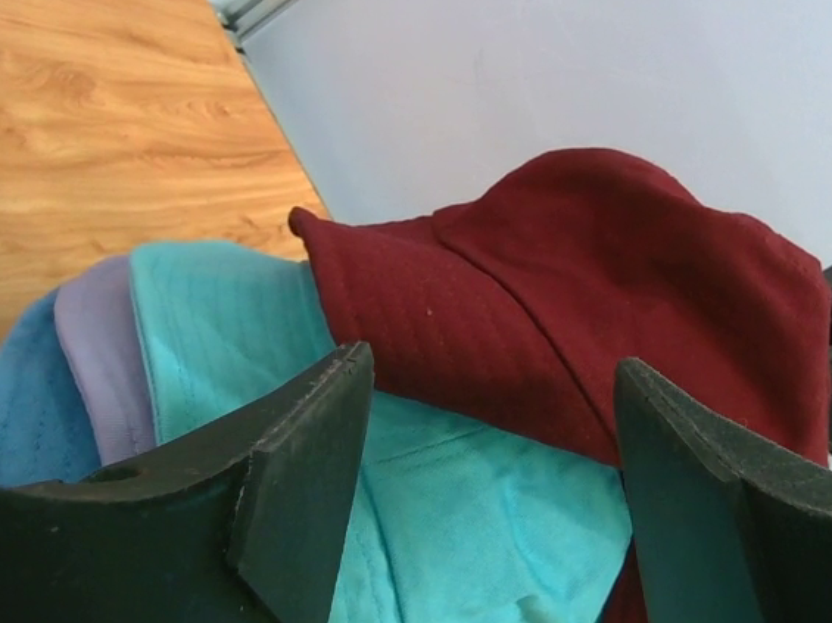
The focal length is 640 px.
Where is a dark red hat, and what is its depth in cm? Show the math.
Position in the image: (558, 277)
Edge pixels: (323, 307), (829, 307)
Size in the image = 829 - 323 = 506 px
True size ≈ 13.8 cm
Distance = focal length × true size / size in the image = 640 × 13.8 / 506 = 17.5 cm
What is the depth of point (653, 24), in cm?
65.4
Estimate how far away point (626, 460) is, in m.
0.13
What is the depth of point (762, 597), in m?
0.07
